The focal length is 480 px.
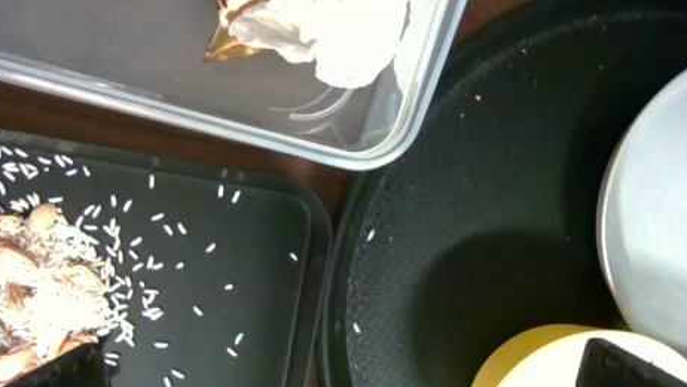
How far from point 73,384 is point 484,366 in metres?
0.22

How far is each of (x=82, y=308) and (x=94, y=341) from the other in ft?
0.06

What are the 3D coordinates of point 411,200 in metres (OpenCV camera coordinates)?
(0.036, 0.004, 0.256)

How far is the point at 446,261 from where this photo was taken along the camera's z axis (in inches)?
10.21

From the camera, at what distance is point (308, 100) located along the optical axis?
248mm

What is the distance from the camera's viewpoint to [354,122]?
0.25m

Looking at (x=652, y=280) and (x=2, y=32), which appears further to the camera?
(x=652, y=280)

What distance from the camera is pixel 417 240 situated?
25.8cm

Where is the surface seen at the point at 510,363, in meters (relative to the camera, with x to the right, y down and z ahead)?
(0.079, 0.080, 0.226)

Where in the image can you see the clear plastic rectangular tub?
(443, 32)

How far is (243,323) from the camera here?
10.06 inches

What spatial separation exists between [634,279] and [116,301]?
277mm

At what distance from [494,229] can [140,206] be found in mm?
187

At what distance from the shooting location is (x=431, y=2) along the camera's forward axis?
0.520 feet

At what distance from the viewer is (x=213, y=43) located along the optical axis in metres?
0.22

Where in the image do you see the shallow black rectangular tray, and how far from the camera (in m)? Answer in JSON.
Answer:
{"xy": [214, 316], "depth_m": 0.254}

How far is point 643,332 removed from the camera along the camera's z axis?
0.26 m

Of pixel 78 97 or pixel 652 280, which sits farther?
pixel 652 280
